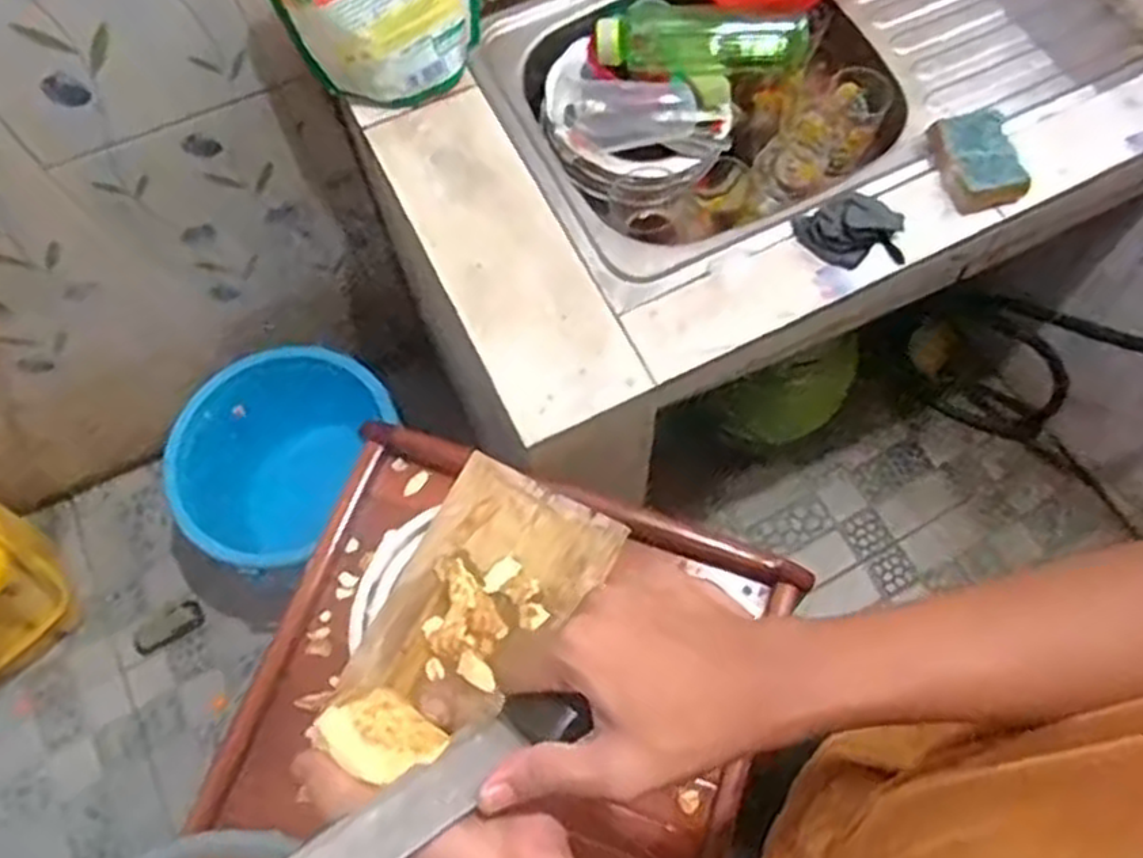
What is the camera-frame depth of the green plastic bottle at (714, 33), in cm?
97.8
